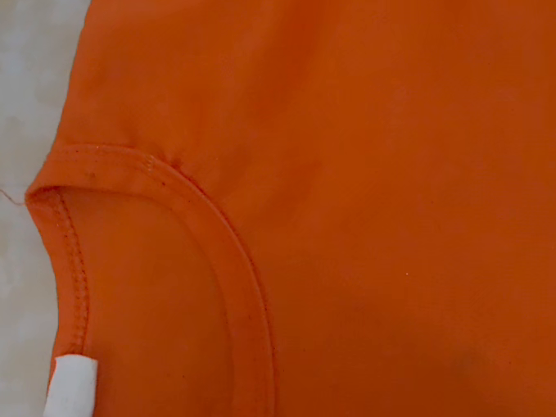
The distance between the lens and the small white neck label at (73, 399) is 16.9 cm.
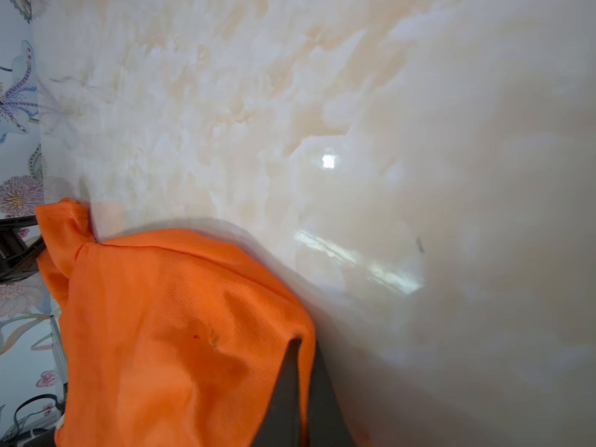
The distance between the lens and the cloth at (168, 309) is 14.0 cm.
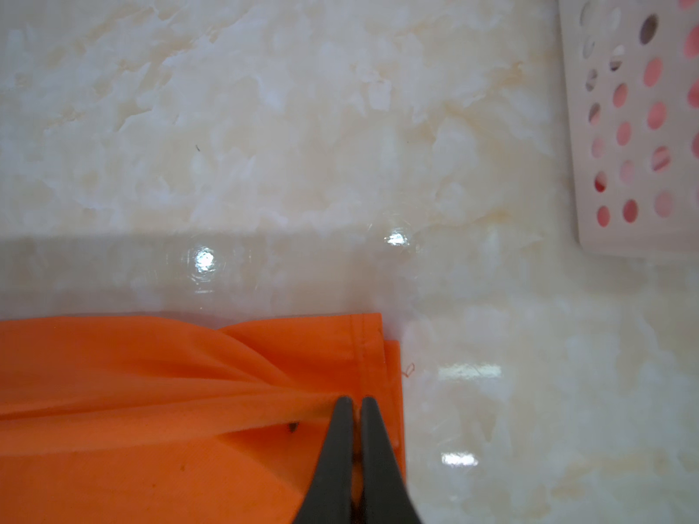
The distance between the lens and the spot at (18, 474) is 19.3 cm.
